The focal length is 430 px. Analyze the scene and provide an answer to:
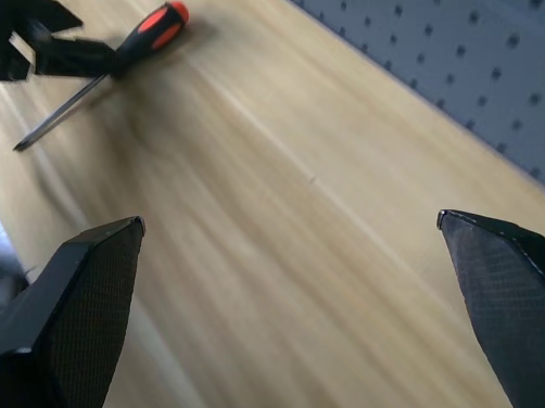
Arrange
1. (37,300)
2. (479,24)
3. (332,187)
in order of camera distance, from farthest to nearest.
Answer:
(332,187), (479,24), (37,300)

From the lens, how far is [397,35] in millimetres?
281

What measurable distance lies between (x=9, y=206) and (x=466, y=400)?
321 millimetres

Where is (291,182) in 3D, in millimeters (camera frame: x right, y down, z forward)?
(13, -14, 286)

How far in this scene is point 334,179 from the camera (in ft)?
0.931

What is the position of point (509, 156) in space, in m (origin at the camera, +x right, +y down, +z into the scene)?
(0.150, -0.030, 0.275)

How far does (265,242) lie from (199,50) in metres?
0.178

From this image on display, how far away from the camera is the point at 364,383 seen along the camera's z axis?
234 millimetres

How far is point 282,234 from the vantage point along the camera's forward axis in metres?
0.272

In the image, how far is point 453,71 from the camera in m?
0.265

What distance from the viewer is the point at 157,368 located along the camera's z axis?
24.6cm

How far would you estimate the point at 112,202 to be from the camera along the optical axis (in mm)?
296

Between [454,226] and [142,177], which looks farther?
[142,177]

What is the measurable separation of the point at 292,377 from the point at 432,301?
0.090 m

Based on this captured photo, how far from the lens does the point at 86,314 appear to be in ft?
0.235

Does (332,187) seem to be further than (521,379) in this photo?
Yes

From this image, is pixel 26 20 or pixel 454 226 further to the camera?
pixel 26 20

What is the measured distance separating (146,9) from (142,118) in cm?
12.5

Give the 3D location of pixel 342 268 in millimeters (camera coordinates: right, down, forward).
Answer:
(42, 39, 260)

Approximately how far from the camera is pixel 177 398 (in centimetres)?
23.8

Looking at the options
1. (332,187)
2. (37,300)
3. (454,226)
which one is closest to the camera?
(37,300)

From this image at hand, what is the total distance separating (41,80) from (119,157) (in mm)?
122

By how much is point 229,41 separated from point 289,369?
25.3 cm
